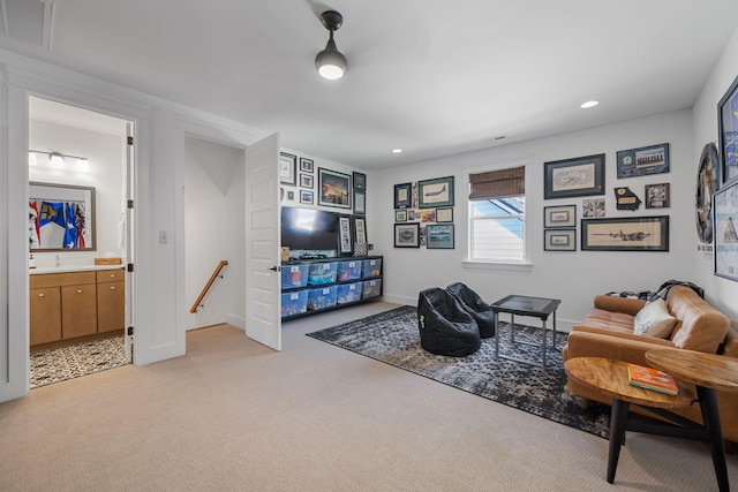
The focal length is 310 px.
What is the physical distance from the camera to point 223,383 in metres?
2.67

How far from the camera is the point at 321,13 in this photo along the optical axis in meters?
1.96

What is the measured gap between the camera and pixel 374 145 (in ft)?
15.3

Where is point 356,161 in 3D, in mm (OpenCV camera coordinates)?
(-216, -1503, 5598)

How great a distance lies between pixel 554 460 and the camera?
1738 millimetres

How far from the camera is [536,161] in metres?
4.37

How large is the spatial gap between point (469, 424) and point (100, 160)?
5.26 metres

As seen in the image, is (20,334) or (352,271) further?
(352,271)

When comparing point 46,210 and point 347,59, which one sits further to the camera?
point 46,210

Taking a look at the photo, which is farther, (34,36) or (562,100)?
(562,100)

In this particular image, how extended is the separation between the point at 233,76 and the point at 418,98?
1.72 metres

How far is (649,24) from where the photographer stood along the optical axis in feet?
6.79

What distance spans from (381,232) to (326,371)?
143 inches

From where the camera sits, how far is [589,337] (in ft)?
6.95

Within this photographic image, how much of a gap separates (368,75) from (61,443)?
10.9 ft

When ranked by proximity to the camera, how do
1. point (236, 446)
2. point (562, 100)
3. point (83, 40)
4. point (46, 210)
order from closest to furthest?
point (236, 446) → point (83, 40) → point (562, 100) → point (46, 210)

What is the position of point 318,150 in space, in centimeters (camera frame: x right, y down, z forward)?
(-79, -150, 491)

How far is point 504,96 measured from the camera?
3086 millimetres

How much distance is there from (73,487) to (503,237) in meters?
4.94

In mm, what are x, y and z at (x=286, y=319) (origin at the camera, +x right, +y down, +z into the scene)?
(-1236, 1106, 4699)

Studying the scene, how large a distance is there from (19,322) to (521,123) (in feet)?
17.1

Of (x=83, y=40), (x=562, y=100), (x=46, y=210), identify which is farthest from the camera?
(x=46, y=210)

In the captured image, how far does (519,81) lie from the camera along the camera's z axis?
2797 millimetres
